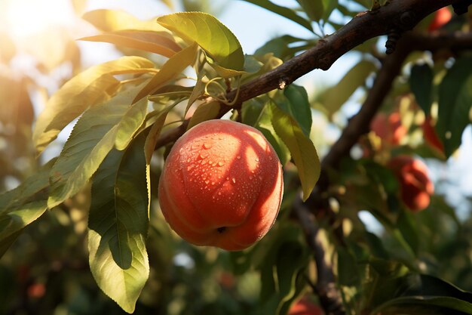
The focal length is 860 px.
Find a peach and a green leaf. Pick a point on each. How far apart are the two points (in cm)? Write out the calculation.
Peach: at (222, 186), depth ≈ 47.6 cm
Green leaf: at (120, 224), depth ≈ 51.0 cm
Gap in the image plane ≈ 6.6 cm
Depth gap = 51.0 − 47.6 = 3.4 cm
Distance = √(gap in the image plane² + depth gap²) = √(6.6² + 3.4²) = 7.4 cm
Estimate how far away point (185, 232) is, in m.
0.50
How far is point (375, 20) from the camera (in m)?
0.50
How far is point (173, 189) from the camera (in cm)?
49.0
